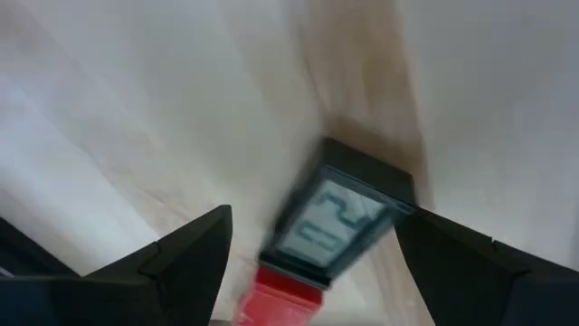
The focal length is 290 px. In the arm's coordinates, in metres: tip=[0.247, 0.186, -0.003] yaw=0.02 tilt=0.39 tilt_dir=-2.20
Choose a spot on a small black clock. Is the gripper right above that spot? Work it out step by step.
Small black clock: at (350, 199)
Going straight down, the gripper lands at: (318, 217)
Gap right in the picture ~ 0.010 m
Gap up in the picture ~ 0.015 m
Picture right, in the arm's axes = (cos(yaw), sin(yaw)) = (cos(0.02), sin(0.02)) = (1.000, 0.020)
Picture up, in the arm's axes = (-sin(yaw), cos(yaw)) = (-0.020, 1.000)
Move = gap right * picture right + gap up * picture up = 0.010 * (1.000, 0.020) + 0.015 * (-0.020, 1.000) = (0.010, 0.015) m
Target = tip + move = (0.247, 0.186) + (0.010, 0.015) = (0.257, 0.201) m
Length of the move = sqrt(0.010**2 + 0.015**2) = 0.018 m
Lined up (within 0.02 m)? 0.018 < 0.02, so yes
